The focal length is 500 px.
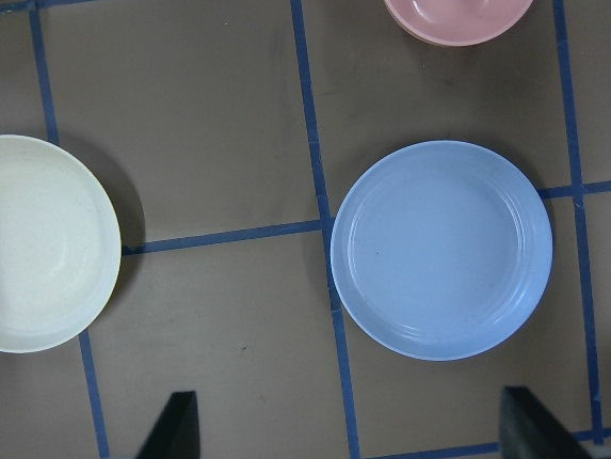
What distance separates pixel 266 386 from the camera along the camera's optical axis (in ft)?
1.61

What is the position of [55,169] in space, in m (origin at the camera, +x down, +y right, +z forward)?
(-0.056, -0.231, 0.460)

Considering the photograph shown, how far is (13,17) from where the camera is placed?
463mm

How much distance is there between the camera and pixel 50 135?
0.47 metres

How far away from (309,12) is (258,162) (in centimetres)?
14.7

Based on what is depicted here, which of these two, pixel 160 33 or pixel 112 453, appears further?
pixel 112 453

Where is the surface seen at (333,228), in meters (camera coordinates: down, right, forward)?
(-0.001, 0.025, 0.450)

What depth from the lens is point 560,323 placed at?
477 mm

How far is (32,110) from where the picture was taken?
18.52 inches

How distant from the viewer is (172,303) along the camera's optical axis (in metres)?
0.48

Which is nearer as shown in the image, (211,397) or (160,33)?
(160,33)

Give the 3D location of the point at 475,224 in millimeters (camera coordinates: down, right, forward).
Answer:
(-5, 159, 464)

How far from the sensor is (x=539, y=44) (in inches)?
17.87

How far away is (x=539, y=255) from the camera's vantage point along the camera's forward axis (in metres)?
0.45

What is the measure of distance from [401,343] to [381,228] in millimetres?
108

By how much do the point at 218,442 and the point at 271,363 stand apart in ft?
0.32

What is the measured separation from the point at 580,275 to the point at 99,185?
0.46 metres

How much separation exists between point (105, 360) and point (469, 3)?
481 mm

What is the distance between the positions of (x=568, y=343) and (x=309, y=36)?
0.38m

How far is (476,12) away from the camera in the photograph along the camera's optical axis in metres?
0.44
